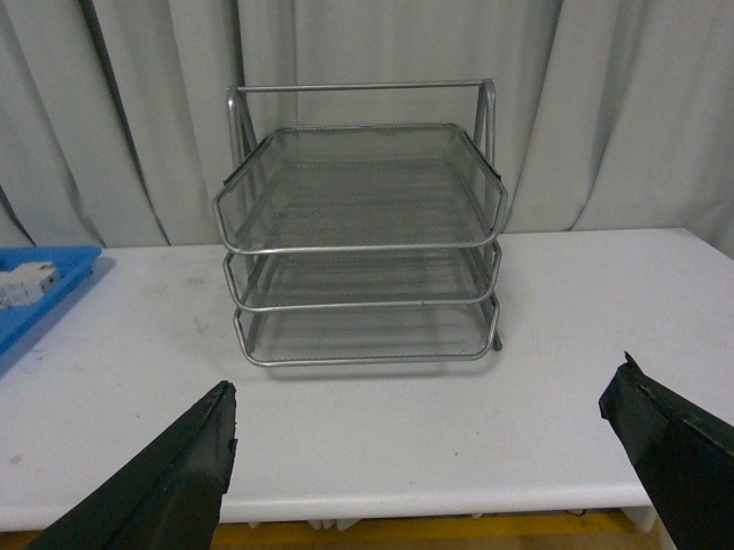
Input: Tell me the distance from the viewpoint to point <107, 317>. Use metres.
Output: about 0.584 meters
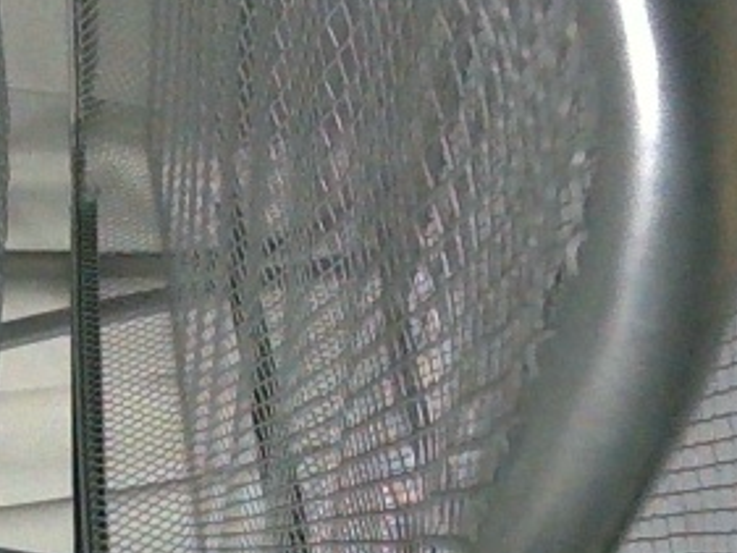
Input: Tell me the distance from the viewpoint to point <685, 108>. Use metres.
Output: about 0.096 meters
